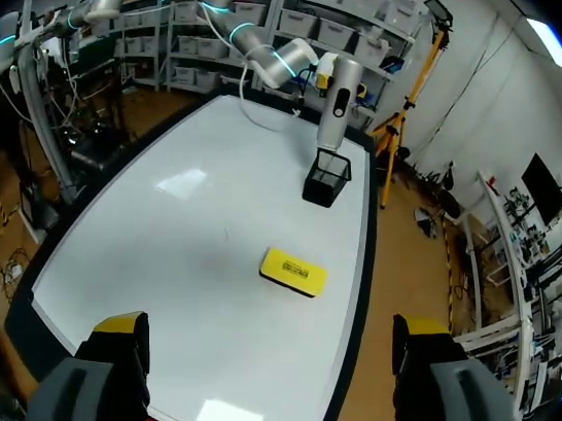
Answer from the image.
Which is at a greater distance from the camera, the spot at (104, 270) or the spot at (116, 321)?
spot at (104, 270)
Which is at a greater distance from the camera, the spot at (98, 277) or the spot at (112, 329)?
spot at (98, 277)
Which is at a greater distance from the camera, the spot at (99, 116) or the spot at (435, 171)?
spot at (435, 171)
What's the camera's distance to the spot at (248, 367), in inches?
10.1
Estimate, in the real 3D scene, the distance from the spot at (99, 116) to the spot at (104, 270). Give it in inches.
97.4
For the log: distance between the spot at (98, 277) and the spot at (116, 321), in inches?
12.7
